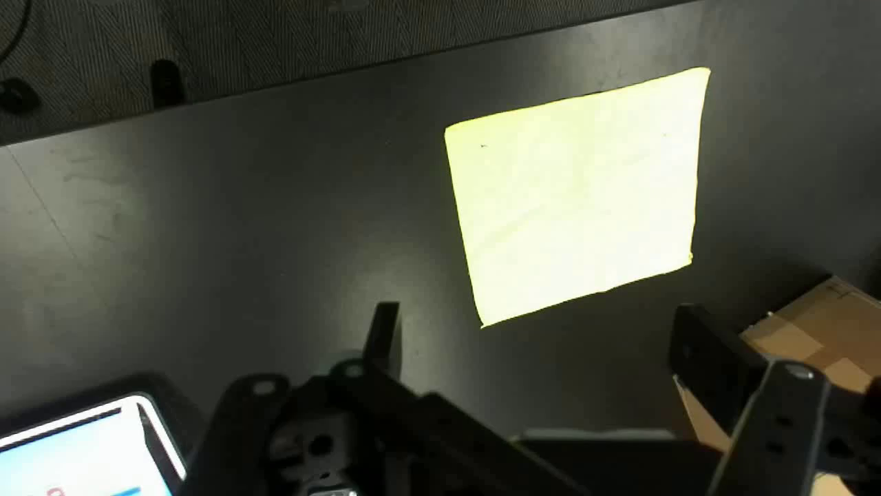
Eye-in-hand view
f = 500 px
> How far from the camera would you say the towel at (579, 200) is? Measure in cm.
About 70.7 cm.
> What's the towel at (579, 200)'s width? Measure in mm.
About 361 mm.
